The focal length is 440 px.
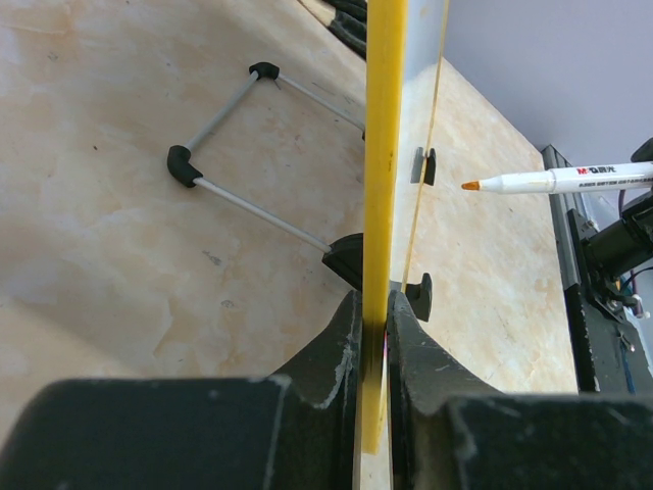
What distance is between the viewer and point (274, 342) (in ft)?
0.734

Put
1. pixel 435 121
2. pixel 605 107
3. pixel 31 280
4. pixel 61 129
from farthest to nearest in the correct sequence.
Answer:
pixel 605 107
pixel 435 121
pixel 61 129
pixel 31 280

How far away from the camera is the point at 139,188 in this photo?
0.753ft

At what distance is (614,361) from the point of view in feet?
1.392

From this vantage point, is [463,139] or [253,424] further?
[463,139]

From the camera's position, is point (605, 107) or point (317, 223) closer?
point (317, 223)

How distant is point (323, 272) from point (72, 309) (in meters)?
0.131

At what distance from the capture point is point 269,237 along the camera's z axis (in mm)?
261

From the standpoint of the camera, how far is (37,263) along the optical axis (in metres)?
0.184

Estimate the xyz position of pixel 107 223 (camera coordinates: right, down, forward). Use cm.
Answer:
(-9.8, -1.0, 21.0)

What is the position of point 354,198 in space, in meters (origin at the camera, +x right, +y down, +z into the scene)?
(0.022, -0.035, 0.330)

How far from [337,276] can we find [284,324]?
53mm

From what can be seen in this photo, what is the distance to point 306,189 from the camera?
0.998 ft

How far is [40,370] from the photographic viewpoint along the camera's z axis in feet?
0.542

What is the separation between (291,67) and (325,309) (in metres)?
0.230

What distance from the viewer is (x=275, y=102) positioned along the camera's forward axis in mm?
340

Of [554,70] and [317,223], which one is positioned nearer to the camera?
[317,223]

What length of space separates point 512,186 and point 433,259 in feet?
0.613

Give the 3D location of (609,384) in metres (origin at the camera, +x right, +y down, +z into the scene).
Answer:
(0.271, 0.134, 0.393)

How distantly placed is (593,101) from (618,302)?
407 millimetres

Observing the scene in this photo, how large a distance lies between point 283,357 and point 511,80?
71.6 cm

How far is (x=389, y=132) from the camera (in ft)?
0.265

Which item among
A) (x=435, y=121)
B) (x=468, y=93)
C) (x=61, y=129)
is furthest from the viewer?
(x=468, y=93)
